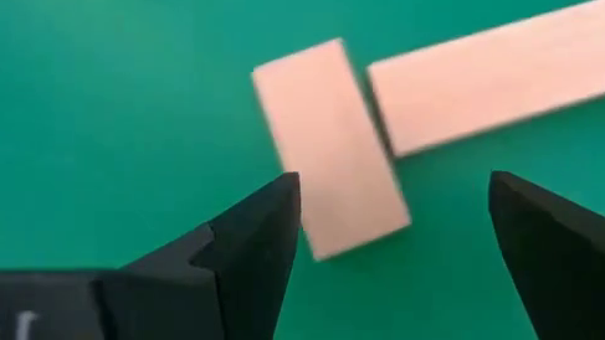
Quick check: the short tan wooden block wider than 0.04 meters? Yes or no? No
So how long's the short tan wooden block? 0.06 meters
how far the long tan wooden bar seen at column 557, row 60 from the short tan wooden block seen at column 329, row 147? 0.07 meters
